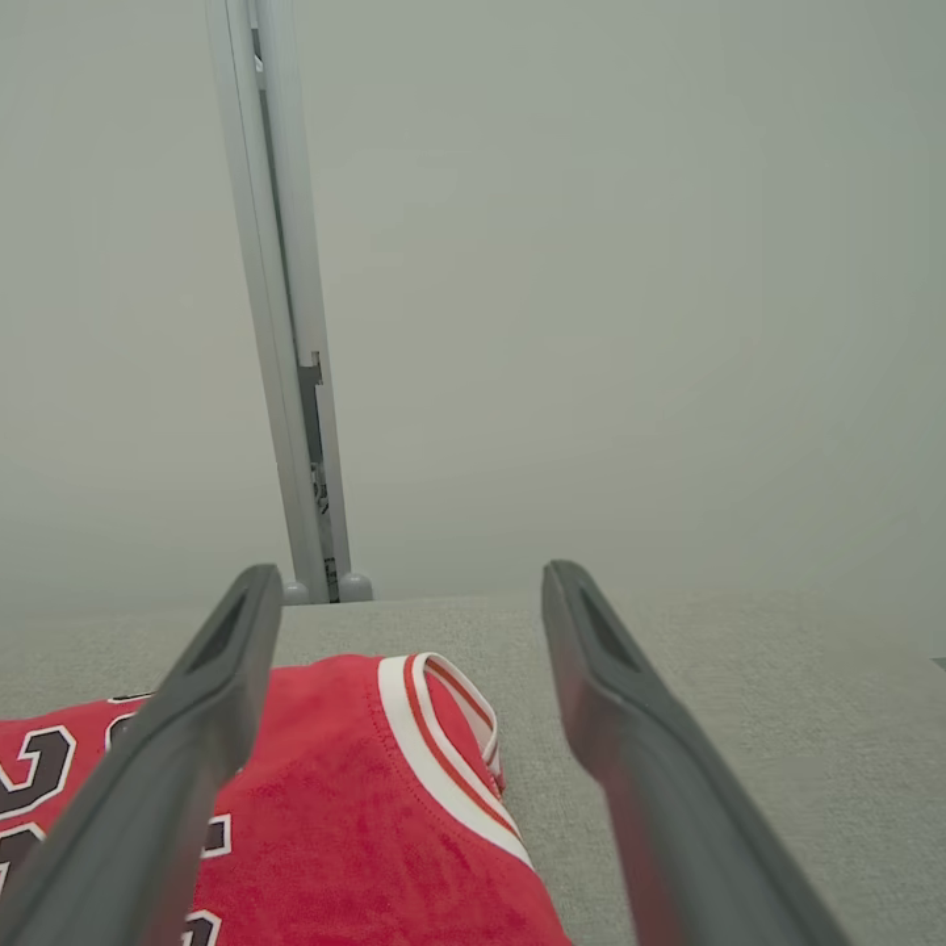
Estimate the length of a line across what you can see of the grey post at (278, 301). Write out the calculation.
Physical size ~ 7.2 cm
Edges: (250, 305), (323, 296)
Apparent size = sqrt((323 - 250)**2 + (305 - 296)**2) = 74 px
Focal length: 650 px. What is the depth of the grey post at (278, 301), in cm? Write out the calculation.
Distance = focal length * physical size / apparent size = 650 * 7.2 / 74 = 63.2 cm
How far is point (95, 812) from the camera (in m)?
0.06
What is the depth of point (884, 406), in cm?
67.5
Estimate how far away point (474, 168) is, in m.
0.60
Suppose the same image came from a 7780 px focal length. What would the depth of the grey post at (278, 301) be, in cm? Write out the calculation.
Distance = focal length * physical size / apparent size = 7780 * 7.2 / 74 = 757.0 cm
